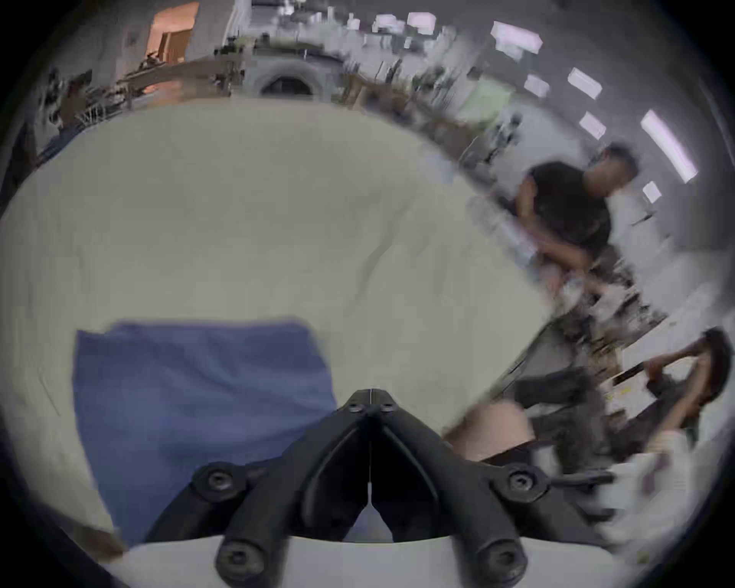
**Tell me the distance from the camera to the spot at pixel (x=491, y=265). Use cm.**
45.1 centimeters

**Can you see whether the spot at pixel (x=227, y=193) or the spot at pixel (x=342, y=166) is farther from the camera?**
The spot at pixel (x=342, y=166)

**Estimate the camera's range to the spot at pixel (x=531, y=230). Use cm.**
79.4 centimeters

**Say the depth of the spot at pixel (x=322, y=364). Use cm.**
17.6 centimeters

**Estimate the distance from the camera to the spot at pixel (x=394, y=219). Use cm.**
35.0 centimeters

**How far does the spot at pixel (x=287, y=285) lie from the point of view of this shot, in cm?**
20.1 centimeters

